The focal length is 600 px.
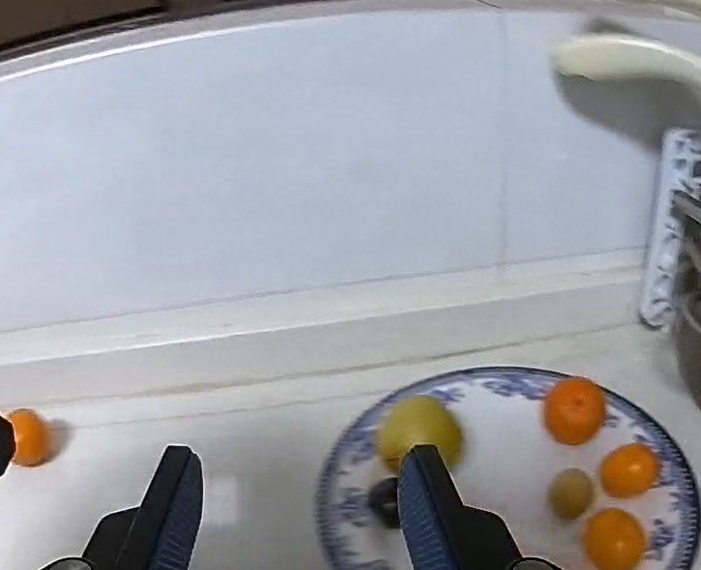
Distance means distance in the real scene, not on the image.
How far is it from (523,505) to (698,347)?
0.163 meters

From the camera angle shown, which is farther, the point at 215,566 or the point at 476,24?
the point at 476,24

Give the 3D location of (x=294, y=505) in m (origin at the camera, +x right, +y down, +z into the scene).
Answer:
(-0.030, 0.123, 0.317)

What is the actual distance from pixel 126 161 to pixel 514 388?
0.287 metres

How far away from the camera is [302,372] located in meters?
0.418

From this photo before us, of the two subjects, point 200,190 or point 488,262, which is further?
point 488,262

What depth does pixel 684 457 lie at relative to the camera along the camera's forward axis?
300 mm

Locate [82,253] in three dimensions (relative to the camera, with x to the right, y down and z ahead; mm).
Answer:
(-178, -22, 368)

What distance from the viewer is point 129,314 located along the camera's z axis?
0.395m

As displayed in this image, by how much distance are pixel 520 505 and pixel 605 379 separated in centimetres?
13.6

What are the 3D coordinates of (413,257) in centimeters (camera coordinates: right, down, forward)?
(4.3, -1.9, 40.7)

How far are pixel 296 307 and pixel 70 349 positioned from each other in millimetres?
165

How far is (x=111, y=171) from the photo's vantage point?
34.6 cm

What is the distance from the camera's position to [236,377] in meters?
0.412

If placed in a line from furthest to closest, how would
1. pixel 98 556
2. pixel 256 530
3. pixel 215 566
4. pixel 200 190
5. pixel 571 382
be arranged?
pixel 200 190 → pixel 571 382 → pixel 256 530 → pixel 215 566 → pixel 98 556

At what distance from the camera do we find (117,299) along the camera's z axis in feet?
1.274

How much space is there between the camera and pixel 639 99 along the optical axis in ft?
1.226

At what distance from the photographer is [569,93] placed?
1.199 feet

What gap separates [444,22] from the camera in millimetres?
334

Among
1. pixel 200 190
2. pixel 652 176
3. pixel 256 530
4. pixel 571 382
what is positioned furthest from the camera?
pixel 652 176

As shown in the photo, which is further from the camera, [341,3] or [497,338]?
[497,338]

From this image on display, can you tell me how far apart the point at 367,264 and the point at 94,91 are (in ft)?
0.692

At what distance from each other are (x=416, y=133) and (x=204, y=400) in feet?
0.757
